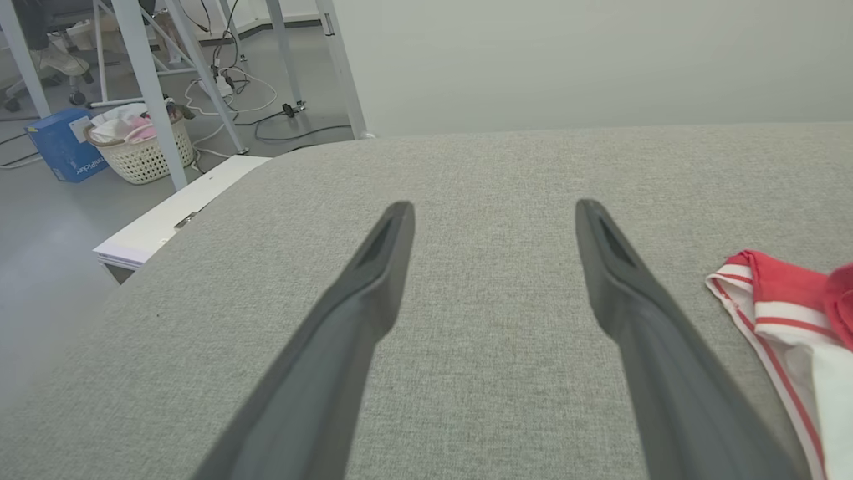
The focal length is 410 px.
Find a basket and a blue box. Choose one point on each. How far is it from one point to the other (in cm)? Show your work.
Basket: pixel (134, 159), depth ≈ 118.6 cm
Blue box: pixel (74, 159), depth ≈ 128.4 cm
Difference in the image plane ≈ 29.9 cm
Depth difference = 128.4 - 118.6 = 9.8 cm
Straight-line distance = sqrt(difference in the image plane^2 + depth difference^2) = sqrt(29.9^2 + 9.8^2) = 31.5 cm
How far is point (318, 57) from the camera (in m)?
2.241
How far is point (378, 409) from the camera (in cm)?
20.5
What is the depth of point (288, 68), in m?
1.541
